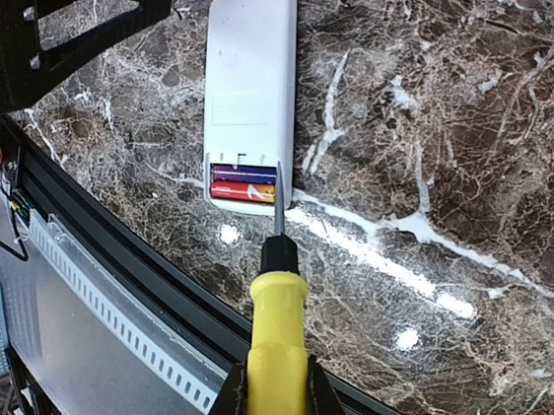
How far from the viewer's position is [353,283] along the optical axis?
0.613ft

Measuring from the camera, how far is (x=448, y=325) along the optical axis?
6.49 inches

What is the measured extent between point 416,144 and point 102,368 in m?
0.398

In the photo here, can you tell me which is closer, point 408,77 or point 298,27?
point 408,77

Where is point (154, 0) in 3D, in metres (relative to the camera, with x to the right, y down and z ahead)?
(-0.053, -0.090, 0.121)

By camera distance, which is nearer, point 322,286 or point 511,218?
point 511,218

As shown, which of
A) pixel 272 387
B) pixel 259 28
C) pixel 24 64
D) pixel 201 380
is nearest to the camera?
pixel 272 387

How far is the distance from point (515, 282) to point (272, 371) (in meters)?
0.143

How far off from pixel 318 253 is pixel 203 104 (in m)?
0.120

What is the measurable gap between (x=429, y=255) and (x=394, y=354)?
2.57 inches

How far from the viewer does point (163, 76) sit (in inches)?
8.79

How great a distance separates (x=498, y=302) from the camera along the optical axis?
150mm

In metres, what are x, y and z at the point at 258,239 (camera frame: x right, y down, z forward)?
(-0.011, 0.020, 0.209)

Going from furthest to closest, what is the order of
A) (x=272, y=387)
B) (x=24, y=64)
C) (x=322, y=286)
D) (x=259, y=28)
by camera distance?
(x=322, y=286) > (x=259, y=28) > (x=24, y=64) > (x=272, y=387)

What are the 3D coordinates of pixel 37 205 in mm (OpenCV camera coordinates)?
(-295, -2, 345)

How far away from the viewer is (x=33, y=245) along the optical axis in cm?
36.5

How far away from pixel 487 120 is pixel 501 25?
0.170ft

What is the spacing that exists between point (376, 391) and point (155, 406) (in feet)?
0.782

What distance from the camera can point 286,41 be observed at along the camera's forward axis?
0.531 feet

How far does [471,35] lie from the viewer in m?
0.135

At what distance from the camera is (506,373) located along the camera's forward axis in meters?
0.151

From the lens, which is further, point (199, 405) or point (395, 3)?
point (199, 405)

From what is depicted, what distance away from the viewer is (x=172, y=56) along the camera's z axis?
0.714ft
